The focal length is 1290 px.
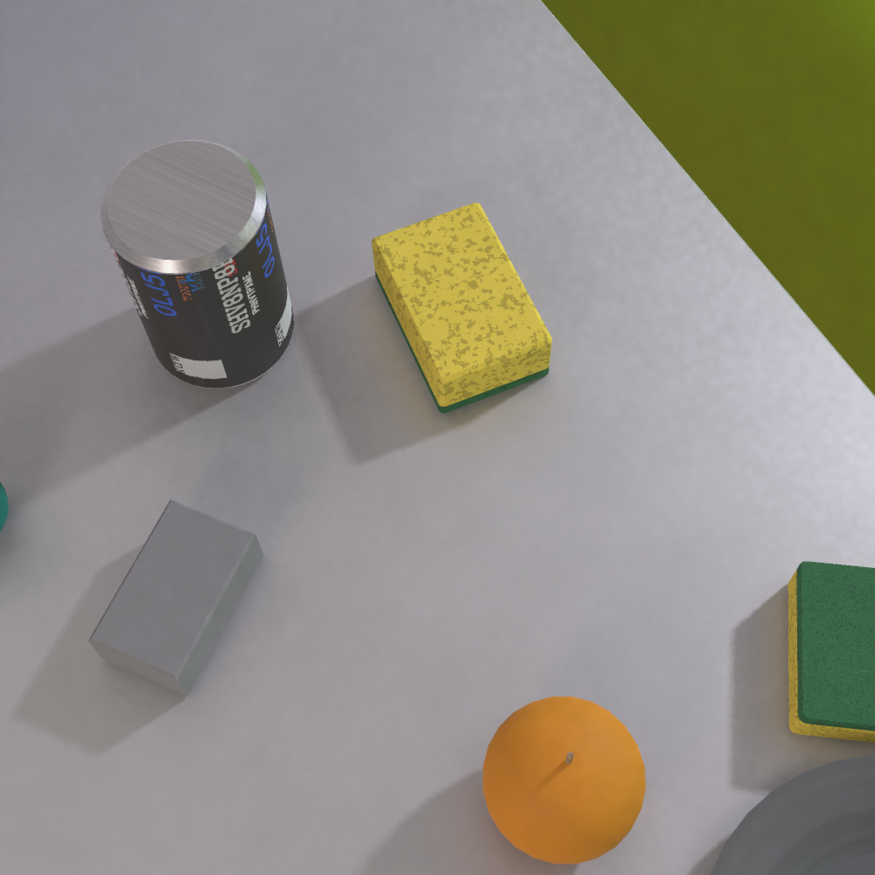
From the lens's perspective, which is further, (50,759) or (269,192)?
(269,192)

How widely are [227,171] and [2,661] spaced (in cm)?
24.6

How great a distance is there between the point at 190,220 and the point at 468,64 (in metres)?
0.254

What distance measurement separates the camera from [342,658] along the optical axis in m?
0.589

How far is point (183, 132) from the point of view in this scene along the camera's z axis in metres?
0.732

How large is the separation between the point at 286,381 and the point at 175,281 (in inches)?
4.19

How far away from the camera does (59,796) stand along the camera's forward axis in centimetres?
56.3

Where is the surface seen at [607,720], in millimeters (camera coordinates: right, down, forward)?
(69, 114, 521)

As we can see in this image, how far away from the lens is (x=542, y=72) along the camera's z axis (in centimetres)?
74.7

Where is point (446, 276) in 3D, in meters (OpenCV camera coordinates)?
(0.005, -0.080, 0.643)

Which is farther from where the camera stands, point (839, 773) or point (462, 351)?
point (462, 351)

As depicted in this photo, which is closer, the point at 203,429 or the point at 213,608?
the point at 213,608

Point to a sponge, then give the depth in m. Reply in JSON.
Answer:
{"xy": [461, 307], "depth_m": 0.634}

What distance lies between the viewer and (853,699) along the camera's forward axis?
1.804 ft

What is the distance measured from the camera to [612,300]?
2.211ft

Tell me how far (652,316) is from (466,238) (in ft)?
0.344

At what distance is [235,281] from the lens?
0.579 metres

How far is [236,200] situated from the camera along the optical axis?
572 mm
